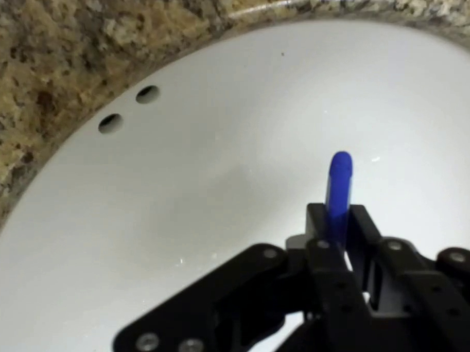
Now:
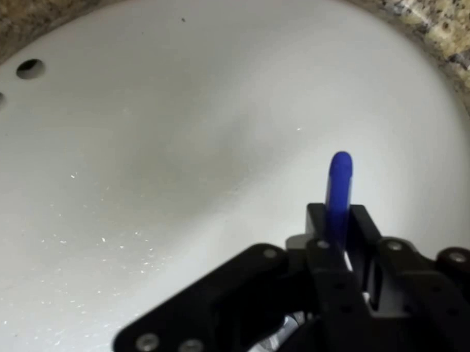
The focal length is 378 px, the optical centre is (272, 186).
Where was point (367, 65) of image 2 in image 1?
[462, 95]
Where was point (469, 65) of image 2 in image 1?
out of view
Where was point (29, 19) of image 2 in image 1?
[163, 49]
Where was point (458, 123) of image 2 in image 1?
out of view
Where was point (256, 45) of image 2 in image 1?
[356, 75]
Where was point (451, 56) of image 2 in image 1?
out of view
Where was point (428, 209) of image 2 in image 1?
out of view
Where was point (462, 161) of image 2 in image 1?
out of view
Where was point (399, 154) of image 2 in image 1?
out of view
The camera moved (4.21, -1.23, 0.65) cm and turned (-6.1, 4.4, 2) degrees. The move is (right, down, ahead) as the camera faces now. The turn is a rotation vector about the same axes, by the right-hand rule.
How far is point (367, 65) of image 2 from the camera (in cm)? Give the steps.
Match in image 1: (462, 95)
Lens distortion: small
With the camera's turn undone = (462, 95) rotated by (6.1, -4.4, -2) degrees = (428, 49)
Shift in x = 428 - 367 = 61 px
Pixels from centre = 428 - 272 = 156 px
Depth = (focal length × move right - pixels from centre × move ahead) / shift = (378 × 4.21 - 156 × 0.65) / 61 = (1591.38 - 101.4) / 61 = 1489.98 / 61 = 24.4 cm
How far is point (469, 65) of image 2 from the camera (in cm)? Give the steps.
Match in image 1: out of view, so can't triangulate
Estimated depth ≈ 23.4 cm
